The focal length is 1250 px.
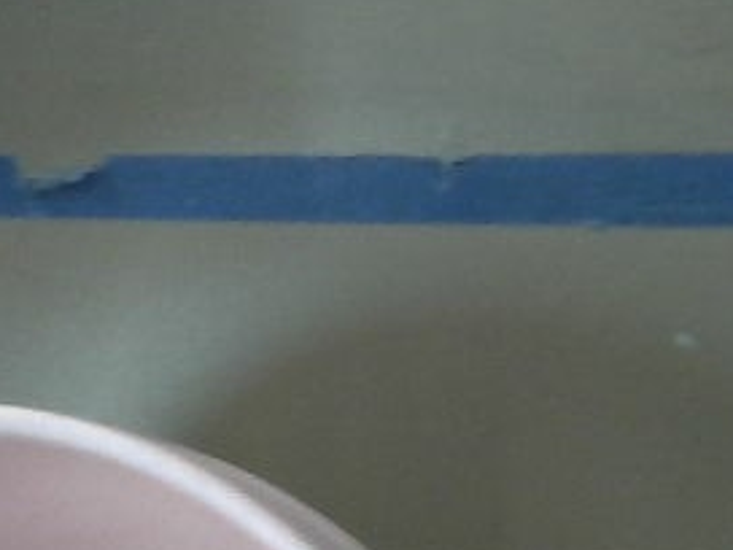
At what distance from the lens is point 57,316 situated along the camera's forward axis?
0.661 feet

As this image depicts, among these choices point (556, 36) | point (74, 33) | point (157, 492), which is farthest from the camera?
point (74, 33)

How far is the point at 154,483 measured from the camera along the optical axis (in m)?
0.151

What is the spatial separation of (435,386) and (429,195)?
27 millimetres

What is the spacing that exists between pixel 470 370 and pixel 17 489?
0.064 metres

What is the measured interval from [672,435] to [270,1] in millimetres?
85

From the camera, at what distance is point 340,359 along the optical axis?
186 millimetres

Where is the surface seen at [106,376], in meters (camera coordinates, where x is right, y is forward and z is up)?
(-0.041, 0.199, -0.016)

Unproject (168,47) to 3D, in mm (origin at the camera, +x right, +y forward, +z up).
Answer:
(-29, 193, 34)

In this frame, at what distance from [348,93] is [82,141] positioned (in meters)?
0.044

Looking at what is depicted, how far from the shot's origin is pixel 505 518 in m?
0.178

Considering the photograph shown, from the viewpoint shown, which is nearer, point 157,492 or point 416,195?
point 157,492

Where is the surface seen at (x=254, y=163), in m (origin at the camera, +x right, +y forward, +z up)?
(-0.016, 0.189, 0.016)

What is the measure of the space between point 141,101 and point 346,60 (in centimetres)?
3.3

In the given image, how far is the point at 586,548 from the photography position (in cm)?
17.5

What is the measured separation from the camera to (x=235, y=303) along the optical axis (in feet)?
0.627

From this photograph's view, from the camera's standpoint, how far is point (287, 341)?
7.43 inches

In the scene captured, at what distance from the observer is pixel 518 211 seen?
17.6cm

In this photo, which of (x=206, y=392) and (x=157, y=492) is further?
(x=206, y=392)

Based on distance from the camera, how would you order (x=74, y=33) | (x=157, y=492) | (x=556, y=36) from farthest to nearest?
(x=74, y=33), (x=556, y=36), (x=157, y=492)

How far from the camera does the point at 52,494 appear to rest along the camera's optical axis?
15.9cm

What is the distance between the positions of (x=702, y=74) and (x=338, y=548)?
78 mm

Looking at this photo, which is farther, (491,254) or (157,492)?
(491,254)
